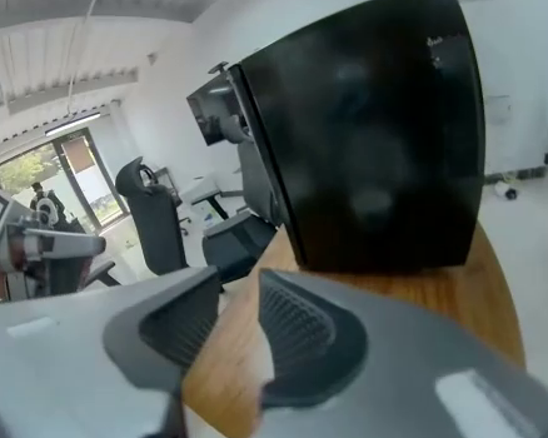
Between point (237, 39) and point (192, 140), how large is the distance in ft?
5.343

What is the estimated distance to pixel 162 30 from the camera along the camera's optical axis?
1423mm

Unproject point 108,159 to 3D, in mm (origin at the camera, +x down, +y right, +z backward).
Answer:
(-1184, -3679, -3045)

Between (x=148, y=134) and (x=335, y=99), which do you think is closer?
(x=335, y=99)

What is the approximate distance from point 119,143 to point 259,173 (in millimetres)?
4296

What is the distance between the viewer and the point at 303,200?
36.1 cm

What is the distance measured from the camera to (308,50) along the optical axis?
7.78 inches

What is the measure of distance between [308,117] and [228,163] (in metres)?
2.421

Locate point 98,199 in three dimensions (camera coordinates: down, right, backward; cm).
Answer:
(-25.1, -391.7, -312.2)

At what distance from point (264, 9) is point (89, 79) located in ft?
9.575

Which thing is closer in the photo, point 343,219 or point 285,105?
point 285,105

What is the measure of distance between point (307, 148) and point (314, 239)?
0.198 m

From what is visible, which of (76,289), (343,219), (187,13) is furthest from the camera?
(187,13)

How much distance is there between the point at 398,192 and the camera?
27.9 centimetres

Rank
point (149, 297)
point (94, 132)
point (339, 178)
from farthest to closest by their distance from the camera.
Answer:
1. point (94, 132)
2. point (339, 178)
3. point (149, 297)

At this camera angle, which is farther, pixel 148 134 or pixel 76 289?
pixel 148 134

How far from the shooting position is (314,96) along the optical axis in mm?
238

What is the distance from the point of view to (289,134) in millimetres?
290

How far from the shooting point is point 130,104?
2.704 metres

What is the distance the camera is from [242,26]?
1.339 metres

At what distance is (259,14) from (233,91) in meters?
0.904

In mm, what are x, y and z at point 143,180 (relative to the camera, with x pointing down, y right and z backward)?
(-136, -519, -625)

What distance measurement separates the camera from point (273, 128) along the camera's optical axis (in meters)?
0.293
